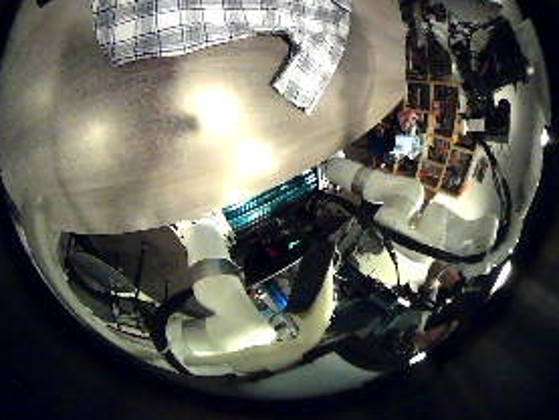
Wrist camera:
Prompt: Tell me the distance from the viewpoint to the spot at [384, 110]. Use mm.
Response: 425

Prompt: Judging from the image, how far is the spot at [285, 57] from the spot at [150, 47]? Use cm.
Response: 21.5

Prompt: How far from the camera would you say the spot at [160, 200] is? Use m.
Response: 0.227

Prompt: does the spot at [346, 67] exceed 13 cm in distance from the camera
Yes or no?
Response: yes

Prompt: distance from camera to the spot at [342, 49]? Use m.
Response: 0.191

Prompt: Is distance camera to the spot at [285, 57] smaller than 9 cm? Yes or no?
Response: no

